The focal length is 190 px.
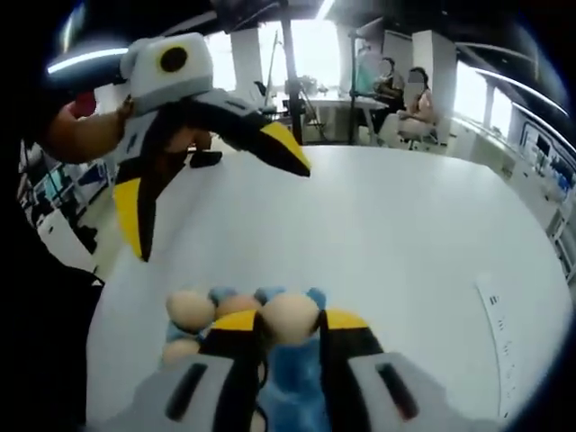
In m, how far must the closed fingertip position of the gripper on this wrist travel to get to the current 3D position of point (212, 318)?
0.084

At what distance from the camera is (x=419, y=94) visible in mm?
1226

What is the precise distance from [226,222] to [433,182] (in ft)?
1.453

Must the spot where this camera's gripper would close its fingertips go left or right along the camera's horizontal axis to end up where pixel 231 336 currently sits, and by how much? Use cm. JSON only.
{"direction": "left", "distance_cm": 3.7}

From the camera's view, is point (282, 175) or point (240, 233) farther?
point (282, 175)

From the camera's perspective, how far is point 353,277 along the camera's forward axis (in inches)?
7.64

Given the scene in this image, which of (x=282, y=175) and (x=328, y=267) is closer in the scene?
(x=328, y=267)

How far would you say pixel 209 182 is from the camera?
388 millimetres

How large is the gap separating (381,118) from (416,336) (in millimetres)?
2116

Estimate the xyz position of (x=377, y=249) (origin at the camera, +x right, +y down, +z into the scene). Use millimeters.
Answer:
(110, 35, 220)

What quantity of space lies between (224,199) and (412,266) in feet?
1.040

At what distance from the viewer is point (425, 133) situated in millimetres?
1385

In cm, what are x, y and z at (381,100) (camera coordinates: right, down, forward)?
(93.6, -125.6, 149.3)

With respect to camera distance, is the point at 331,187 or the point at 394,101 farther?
the point at 394,101

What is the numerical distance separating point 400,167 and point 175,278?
0.494m

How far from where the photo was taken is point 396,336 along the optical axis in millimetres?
136

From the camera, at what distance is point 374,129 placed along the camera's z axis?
69.23 inches

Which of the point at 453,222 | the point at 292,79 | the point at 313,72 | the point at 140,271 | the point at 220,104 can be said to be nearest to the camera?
the point at 220,104

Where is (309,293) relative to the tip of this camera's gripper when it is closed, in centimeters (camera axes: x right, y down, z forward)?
(0.5, 0.9, 3.3)

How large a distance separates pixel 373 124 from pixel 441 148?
2.683 ft

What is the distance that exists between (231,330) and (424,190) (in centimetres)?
40.4

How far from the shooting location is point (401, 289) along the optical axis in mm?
174

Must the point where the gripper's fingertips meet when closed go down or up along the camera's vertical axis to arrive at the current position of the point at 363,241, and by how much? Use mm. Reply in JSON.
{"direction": "up", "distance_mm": 30}

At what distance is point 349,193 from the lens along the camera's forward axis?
1.031 ft

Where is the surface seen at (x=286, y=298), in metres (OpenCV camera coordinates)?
(-0.002, 0.048, 0.113)

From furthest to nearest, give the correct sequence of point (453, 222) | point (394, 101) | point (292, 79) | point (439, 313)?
point (394, 101) → point (292, 79) → point (453, 222) → point (439, 313)

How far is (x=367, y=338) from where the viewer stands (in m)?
0.066
